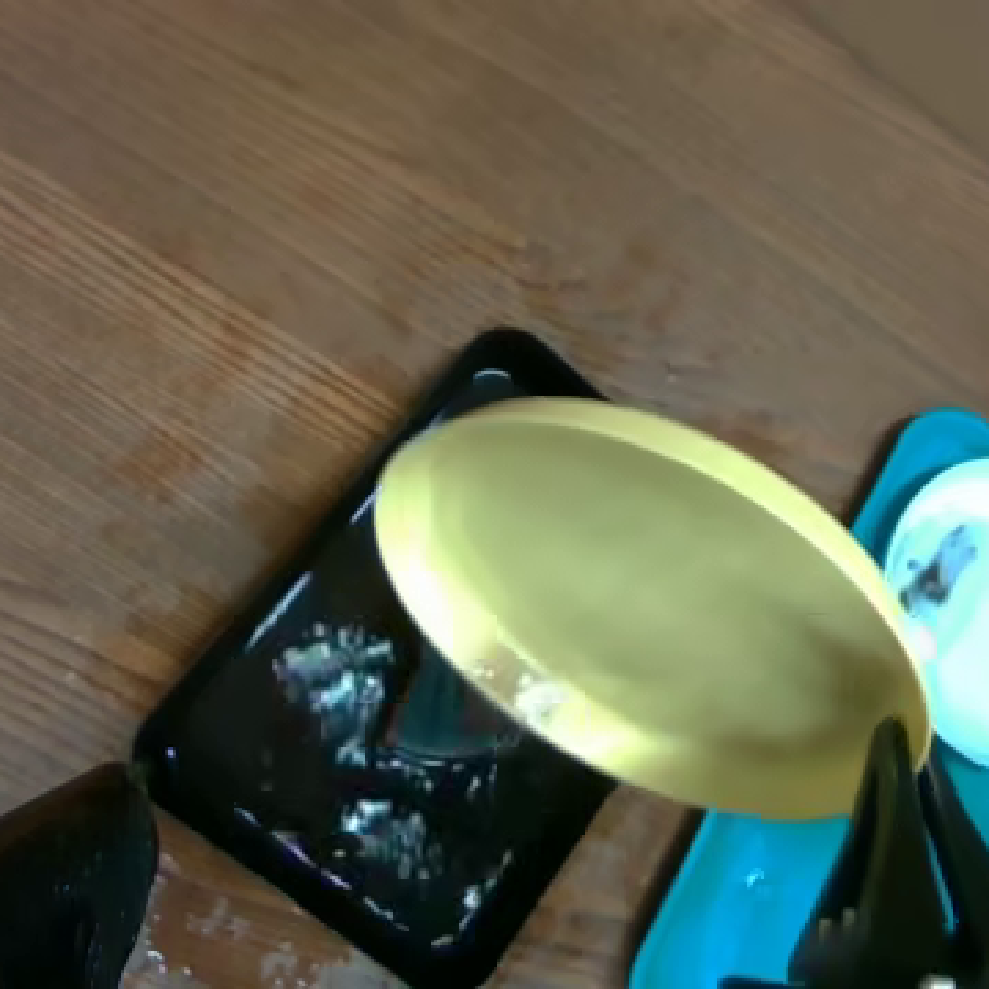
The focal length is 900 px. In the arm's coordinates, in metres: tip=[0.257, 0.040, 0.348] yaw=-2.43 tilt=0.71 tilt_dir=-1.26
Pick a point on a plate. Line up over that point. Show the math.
Plate: at (641, 605)
Going straight down, the gripper lands at: (342, 699)
Gap right in the picture ≈ 0.079 m
Gap up in the picture ≈ 0.036 m
Picture right, in the arm's axes = (cos(yaw), sin(yaw)) = (cos(-2.43), sin(-2.43)) = (-0.757, -0.653)
Picture up, in the arm's axes = (-sin(yaw), cos(yaw)) = (0.653, -0.757)
Move = gap right × picture right + gap up × picture up = 0.079 × (-0.757, -0.653) + 0.036 × (0.653, -0.757) = (-0.036, -0.079) m
New position = tip + move = (0.257, 0.040) + (-0.036, -0.079) = (0.221, -0.039) m
Length of the move = √((-0.036)² + (-0.079)²) = 0.087 m
Lined up to begin with (within 0.02 m)? 0.087 ≥ 0.02, so no
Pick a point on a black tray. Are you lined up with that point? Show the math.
Black tray: at (300, 743)
Going straight down, the gripper lands at: (342, 699)
Gap right in the picture ≈ -0.018 m
Gap up in the picture ≈ -0.020 m
Picture right, in the arm's axes = (cos(yaw), sin(yaw)) = (cos(-2.43), sin(-2.43)) = (-0.757, -0.653)
Picture up, in the arm's axes = (-sin(yaw), cos(yaw)) = (0.653, -0.757)
Move = gap right × picture right + gap up × picture up = -0.018 × (-0.757, -0.653) + (-0.020) × (0.653, -0.757) = (0.001, 0.027) m
New position = tip + move = (0.257, 0.040) + (0.001, 0.027) = (0.258, 0.067) m
Length of the move = √(0.001² + 0.027²) = 0.027 m
Lined up (within 0.02 m)? 0.027 ≥ 0.02, so no
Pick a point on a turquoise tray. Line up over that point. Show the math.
Turquoise tray: at (751, 880)
Going straight down, the gripper lands at: (342, 699)
Gap right in the picture ≈ 0.217 m
Gap up in the picture ≈ -0.095 m
Picture right, in the arm's axes = (cos(yaw), sin(yaw)) = (cos(-2.43), sin(-2.43)) = (-0.757, -0.653)
Picture up, in the arm's axes = (-sin(yaw), cos(yaw)) = (0.653, -0.757)
Move = gap right × picture right + gap up × picture up = 0.217 × (-0.757, -0.653) + (-0.095) × (0.653, -0.757) = (-0.226, -0.070) m
New position = tip + move = (0.257, 0.040) + (-0.226, -0.070) = (0.031, -0.030) m
Length of the move = √((-0.226)² + (-0.070)²) = 0.237 m
Lined up to begin with (within 0.02 m)? 0.237 ≥ 0.02, so no
